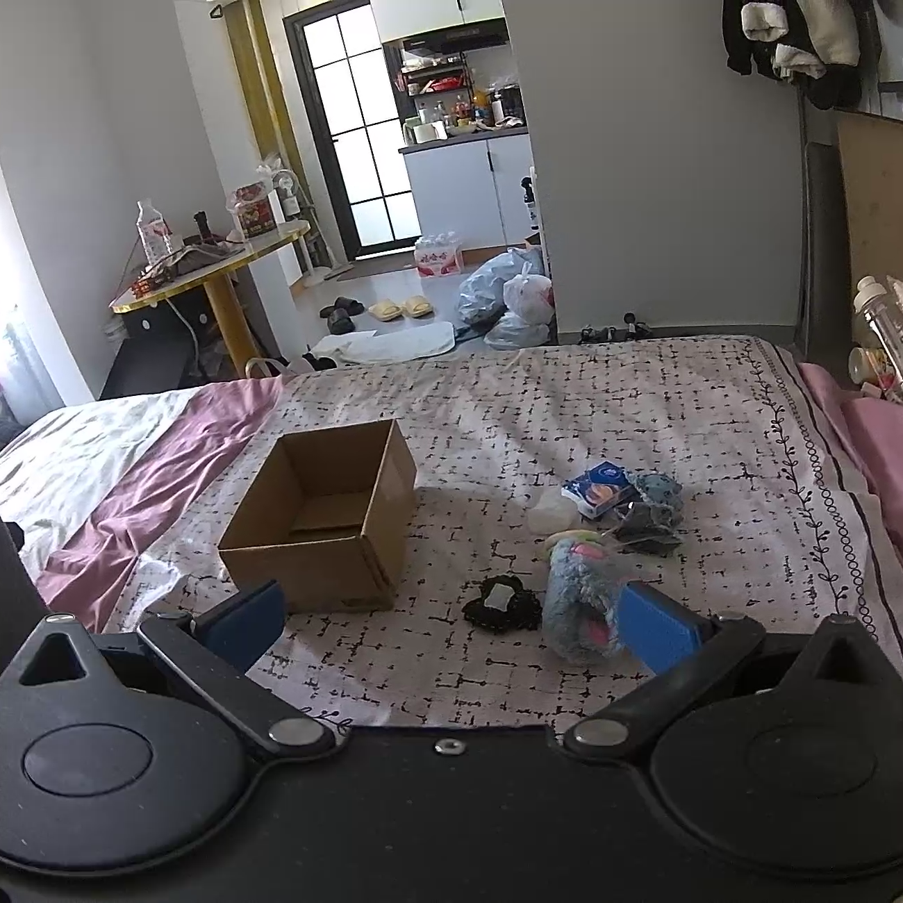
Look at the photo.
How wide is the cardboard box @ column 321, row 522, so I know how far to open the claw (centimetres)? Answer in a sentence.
The width across the cardboard box @ column 321, row 522 works out to 18.9 centimetres.
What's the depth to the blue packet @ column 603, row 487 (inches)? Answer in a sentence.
From where the picture was taken, the blue packet @ column 603, row 487 is about 21.3 inches away.
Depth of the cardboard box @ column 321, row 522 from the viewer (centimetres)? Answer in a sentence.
The cardboard box @ column 321, row 522 is at a depth of 61.0 centimetres.
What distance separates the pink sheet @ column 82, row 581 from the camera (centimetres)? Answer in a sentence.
The z-distance from the camera to the pink sheet @ column 82, row 581 is 59.3 centimetres.
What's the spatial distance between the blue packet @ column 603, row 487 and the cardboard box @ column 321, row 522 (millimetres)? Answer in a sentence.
The distance separating the blue packet @ column 603, row 487 and the cardboard box @ column 321, row 522 is roughly 328 millimetres.
